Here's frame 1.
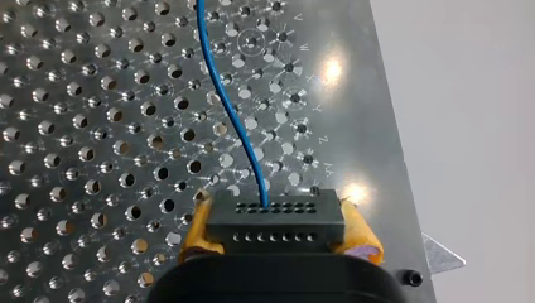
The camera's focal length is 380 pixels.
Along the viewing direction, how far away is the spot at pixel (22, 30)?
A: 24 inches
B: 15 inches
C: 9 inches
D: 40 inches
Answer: C
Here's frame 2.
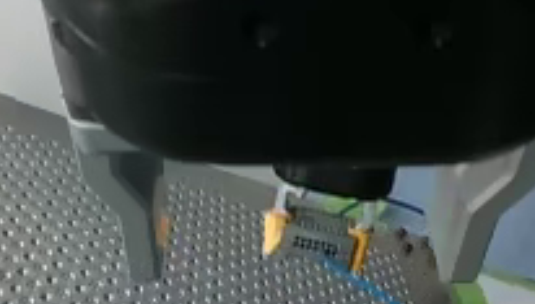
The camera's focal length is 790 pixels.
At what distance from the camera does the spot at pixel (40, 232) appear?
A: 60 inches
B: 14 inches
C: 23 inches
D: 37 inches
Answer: C
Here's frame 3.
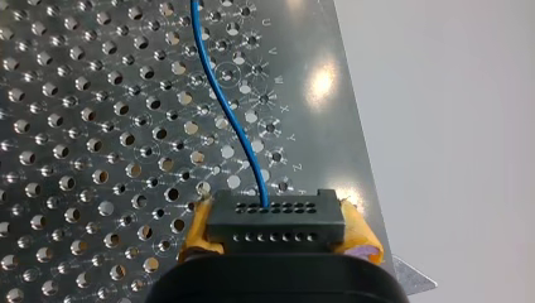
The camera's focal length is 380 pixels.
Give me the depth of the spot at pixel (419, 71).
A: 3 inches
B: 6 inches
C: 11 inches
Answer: C
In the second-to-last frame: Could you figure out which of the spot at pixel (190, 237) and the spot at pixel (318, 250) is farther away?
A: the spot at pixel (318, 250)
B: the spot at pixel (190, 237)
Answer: B
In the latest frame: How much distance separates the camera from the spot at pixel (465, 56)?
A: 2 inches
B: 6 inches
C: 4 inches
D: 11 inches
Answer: D
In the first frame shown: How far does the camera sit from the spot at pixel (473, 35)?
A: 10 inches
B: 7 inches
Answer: A
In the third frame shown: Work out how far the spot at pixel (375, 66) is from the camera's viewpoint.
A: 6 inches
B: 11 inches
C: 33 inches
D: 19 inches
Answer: B
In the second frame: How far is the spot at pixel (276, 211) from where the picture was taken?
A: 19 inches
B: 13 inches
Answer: A
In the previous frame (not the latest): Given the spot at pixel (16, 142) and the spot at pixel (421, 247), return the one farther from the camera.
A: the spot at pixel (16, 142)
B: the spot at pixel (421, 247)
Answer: B
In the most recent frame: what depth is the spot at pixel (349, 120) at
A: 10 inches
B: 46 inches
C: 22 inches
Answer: A
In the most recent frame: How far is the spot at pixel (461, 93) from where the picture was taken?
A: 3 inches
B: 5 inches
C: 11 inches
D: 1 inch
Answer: C
